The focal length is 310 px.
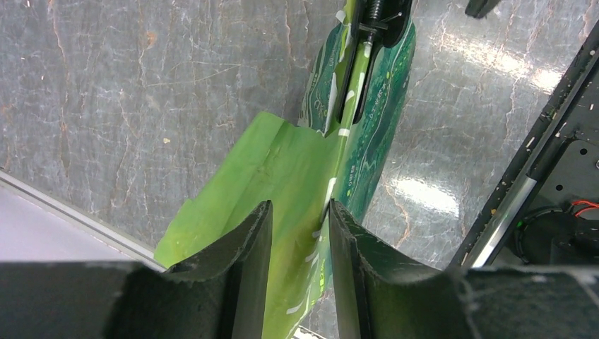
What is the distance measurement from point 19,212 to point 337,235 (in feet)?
1.91

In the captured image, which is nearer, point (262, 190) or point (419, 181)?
point (262, 190)

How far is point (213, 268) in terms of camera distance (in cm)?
7.2

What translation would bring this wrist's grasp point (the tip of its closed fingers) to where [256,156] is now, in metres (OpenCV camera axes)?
(-0.028, -0.027, 0.043)

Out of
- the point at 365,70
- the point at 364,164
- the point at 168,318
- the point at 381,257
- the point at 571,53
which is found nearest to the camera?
the point at 168,318

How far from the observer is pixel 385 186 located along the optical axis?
347mm

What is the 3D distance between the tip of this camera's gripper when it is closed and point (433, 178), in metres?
0.24

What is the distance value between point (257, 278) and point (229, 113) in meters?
0.30

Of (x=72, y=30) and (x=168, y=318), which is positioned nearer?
(x=168, y=318)

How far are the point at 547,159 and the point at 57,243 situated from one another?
647 millimetres

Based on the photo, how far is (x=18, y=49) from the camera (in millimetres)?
410

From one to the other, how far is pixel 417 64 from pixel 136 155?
36.3 cm

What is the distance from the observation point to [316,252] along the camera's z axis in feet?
0.45

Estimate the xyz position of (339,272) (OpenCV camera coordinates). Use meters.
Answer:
(0.012, 0.034, 0.102)

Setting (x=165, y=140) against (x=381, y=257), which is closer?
(x=381, y=257)

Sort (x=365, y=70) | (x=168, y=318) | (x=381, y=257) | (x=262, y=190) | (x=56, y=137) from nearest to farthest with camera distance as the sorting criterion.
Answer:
(x=168, y=318) < (x=381, y=257) < (x=365, y=70) < (x=262, y=190) < (x=56, y=137)

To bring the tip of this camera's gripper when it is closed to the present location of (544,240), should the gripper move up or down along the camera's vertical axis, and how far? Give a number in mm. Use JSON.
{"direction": "down", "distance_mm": 45}

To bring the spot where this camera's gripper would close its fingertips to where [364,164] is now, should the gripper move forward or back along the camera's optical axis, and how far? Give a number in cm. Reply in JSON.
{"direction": "forward", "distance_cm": 6.6}

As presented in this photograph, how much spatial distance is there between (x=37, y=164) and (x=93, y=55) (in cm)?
18.6

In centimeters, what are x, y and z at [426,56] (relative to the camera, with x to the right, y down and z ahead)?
(12.8, -11.9, 31.7)

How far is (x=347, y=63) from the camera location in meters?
0.13

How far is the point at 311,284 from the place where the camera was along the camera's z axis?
0.14m

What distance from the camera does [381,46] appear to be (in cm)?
13.4

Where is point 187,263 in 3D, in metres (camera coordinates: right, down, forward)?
(-0.030, 0.023, 0.077)

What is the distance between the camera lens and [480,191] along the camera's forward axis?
1.079 feet

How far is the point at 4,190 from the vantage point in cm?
49.1

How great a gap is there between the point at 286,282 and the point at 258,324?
0.04m
